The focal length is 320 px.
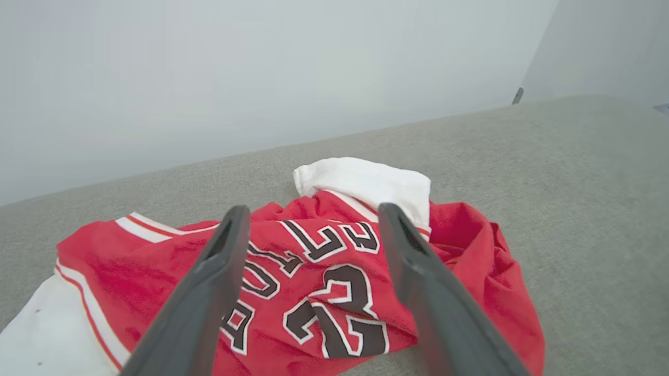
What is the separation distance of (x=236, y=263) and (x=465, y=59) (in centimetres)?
65.6

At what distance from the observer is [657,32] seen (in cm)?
78.9

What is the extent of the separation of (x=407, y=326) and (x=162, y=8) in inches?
17.07

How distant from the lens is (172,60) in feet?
1.372

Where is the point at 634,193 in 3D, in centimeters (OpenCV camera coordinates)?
(34.3, 0.6, 37.8)

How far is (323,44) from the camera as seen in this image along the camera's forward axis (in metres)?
0.487

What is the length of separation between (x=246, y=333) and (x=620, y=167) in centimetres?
47.9

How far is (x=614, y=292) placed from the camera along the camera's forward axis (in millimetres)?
284

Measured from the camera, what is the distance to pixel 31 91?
14.75 inches

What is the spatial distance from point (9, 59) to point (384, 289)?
0.491 metres

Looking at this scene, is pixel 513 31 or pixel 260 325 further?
pixel 513 31

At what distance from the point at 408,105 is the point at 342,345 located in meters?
0.525

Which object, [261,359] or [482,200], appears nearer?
[261,359]

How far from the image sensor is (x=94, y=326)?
0.213m

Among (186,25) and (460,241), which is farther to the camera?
(186,25)

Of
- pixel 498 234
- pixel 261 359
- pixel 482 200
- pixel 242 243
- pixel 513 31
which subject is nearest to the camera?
pixel 242 243

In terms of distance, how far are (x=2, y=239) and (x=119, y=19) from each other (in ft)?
0.900

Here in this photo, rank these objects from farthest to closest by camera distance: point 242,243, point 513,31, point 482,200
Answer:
1. point 513,31
2. point 482,200
3. point 242,243

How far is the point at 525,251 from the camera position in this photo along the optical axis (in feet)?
0.994

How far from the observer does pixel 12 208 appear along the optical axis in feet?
1.071

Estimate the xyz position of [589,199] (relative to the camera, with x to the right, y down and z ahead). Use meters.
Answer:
(0.276, 0.012, 0.361)

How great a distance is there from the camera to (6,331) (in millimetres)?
218

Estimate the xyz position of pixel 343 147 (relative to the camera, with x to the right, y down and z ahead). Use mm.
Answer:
(11, -52, 411)
